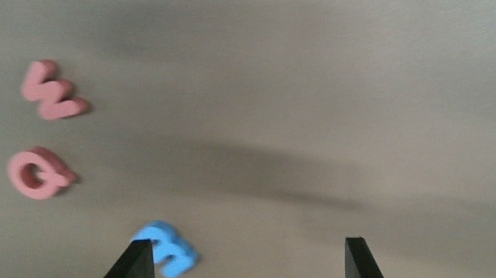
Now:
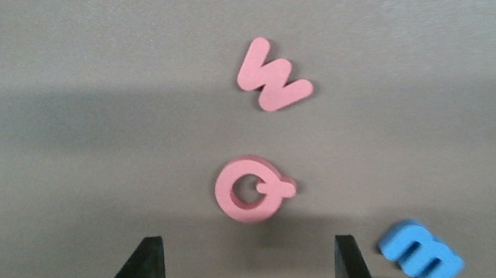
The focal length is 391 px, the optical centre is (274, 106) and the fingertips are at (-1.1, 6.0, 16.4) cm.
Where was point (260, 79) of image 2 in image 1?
[37, 94]
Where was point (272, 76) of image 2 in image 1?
[47, 93]
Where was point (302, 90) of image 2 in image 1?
[73, 107]
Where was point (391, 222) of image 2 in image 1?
[143, 220]
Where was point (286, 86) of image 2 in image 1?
[59, 103]
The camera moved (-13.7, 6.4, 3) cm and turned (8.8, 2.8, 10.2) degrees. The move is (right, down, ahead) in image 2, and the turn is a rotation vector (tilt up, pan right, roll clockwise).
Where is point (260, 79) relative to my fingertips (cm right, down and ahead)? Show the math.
In image 1: (37, 94)
Lens distortion: small
Corrected for the turn = (37, 94) rotated by (-8.8, -2.8, -10.2) degrees = (13, 201)
Shift in x = 13 - 260 = -247 px
Pixels from centre = 13 - 274 = -261 px
Depth = (focal length * move right - pixels from centre * move ahead) / shift = (391 * (-13.7) - (-261) * 3) / (-247) = (-5356.7 - (-783)) / (-247) = -4573.7 / (-247) = 18.5 cm
Right of the camera = (x - centre x) * depth / focal length = (260 - 274) * 18.5 / 391 = -0.7 cm
Down from the camera = (y - centre y) * depth / focal length = (79 - 106) * 18.5 / 391 = -1.3 cm
Offset = (right, down, depth) - fingertips = (-0.7, -1.3, 18.5) - (-1.1, 6.0, 16.4) = (0.4, -7.3, 2.1) cm
Between the fingers? no
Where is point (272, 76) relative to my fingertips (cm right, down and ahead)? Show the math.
In image 1: (47, 93)
Lens distortion: small
Corrected for the turn = (47, 93) rotated by (-8.8, -2.8, -10.2) degrees = (24, 198)
Shift in x = 24 - 272 = -248 px
Pixels from centre = 24 - 274 = -250 px
Depth = (focal length * move right - pixels from centre * move ahead) / shift = (391 * (-13.7) - (-250) * 3) / (-248) = (-5356.7 - (-750)) / (-248) = -4606.7 / (-248) = 18.6 cm
Right of the camera = (x - centre x) * depth / focal length = (272 - 274) * 18.6 / 391 = -0.1 cm
Down from the camera = (y - centre y) * depth / focal length = (76 - 106) * 18.6 / 391 = -1.4 cm
Offset = (right, down, depth) - fingertips = (-0.1, -1.4, 18.6) - (-1.1, 6.0, 16.4) = (1.0, -7.4, 2.2) cm
Between the fingers? no
